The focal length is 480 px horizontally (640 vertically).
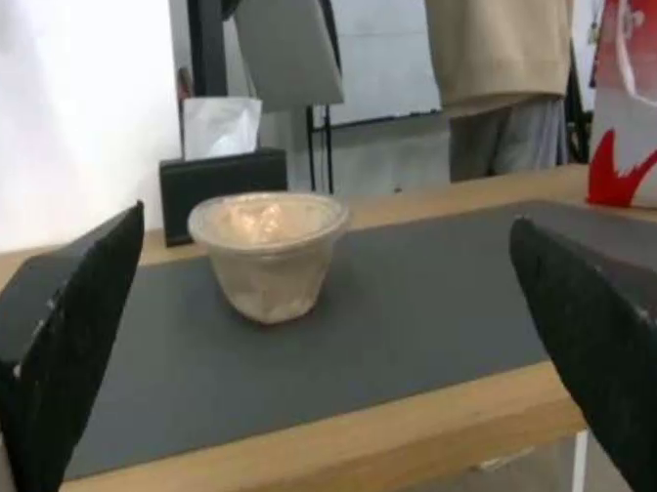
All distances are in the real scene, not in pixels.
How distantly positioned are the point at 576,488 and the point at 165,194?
103.9 centimetres

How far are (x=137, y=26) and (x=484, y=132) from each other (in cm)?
101.3

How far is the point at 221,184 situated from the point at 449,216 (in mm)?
349

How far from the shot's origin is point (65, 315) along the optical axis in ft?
0.285

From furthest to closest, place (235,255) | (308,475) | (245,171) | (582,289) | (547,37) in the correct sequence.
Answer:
(547,37) > (245,171) > (235,255) > (308,475) > (582,289)

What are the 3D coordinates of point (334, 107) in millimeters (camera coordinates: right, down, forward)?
(33, -640, 2912)

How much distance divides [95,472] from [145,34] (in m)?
0.679

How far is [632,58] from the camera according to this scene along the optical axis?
0.625 m

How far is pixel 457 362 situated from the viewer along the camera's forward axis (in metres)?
0.348

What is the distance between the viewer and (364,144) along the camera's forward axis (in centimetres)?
310.6

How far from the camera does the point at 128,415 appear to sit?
31.0 cm

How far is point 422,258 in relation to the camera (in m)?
0.560

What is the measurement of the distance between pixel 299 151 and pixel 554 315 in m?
2.974

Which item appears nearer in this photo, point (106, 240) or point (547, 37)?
point (106, 240)

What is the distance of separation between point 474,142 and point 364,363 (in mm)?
1225

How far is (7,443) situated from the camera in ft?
0.244

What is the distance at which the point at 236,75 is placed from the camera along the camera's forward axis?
2723 mm

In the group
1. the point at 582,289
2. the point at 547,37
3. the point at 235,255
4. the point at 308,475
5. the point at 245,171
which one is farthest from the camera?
the point at 547,37

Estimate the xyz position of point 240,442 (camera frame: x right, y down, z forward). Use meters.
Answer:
(-0.053, 0.089, 0.284)

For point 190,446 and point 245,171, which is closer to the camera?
point 190,446

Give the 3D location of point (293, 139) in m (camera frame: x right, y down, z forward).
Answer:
(-0.228, -0.518, 3.023)

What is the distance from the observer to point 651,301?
92 mm

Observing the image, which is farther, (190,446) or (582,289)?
(190,446)
